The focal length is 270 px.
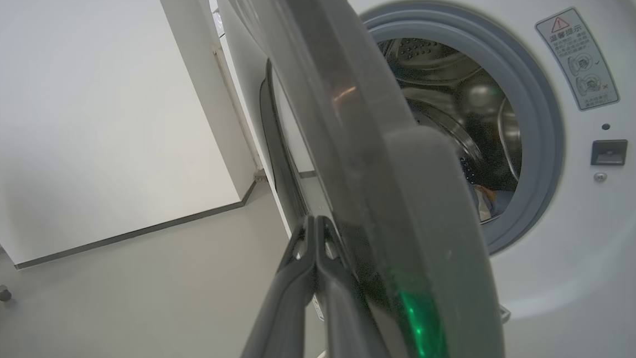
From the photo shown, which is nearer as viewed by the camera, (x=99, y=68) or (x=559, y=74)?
(x=559, y=74)

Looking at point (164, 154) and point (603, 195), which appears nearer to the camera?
point (603, 195)

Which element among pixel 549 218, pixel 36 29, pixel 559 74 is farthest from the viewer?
pixel 36 29

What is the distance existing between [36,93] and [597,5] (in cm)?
190.9

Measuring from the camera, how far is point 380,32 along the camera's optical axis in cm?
27.1

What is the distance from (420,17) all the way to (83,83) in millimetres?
1590

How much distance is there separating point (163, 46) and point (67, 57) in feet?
1.526

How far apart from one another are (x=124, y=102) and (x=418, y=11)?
1474 millimetres

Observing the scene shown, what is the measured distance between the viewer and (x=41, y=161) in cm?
134.9

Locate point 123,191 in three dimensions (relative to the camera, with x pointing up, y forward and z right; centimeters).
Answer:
(-7.0, 143.2, -107.2)

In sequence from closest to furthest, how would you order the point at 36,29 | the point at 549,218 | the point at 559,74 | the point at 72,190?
the point at 559,74 → the point at 549,218 → the point at 36,29 → the point at 72,190

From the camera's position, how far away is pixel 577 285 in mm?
246

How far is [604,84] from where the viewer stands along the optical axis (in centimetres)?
18.7

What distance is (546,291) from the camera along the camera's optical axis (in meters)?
0.271

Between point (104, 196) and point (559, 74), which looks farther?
point (104, 196)

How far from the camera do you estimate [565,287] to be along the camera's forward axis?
25.5cm

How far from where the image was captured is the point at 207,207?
1.491 m

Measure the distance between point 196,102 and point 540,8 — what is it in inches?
53.53

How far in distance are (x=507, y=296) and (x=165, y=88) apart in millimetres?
1444

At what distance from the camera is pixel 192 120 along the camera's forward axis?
4.343 ft

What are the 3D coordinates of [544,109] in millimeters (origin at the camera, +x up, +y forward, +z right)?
(55, 214, 177)

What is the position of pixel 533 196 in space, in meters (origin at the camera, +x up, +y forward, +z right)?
(-0.016, 0.247, 0.193)

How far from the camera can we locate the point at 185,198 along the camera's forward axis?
1.471 meters
